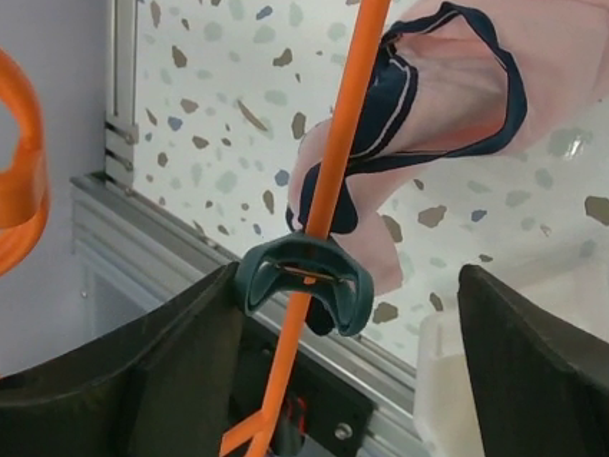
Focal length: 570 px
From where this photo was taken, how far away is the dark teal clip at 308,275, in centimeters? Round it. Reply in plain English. The dark teal clip at 308,275 lies at roughly 15 cm from the camera.
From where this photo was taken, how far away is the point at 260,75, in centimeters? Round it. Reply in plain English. The point at 260,75 lies at roughly 41 cm from the camera.
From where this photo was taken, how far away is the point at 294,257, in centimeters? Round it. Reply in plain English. The point at 294,257 lies at roughly 15 cm from the camera.
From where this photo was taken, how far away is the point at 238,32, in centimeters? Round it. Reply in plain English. The point at 238,32 lies at roughly 41 cm from the camera.
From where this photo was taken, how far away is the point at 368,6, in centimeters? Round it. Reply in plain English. The point at 368,6 lies at roughly 12 cm from the camera.
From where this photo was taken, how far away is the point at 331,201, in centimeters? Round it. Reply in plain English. The point at 331,201 lies at roughly 15 cm from the camera.
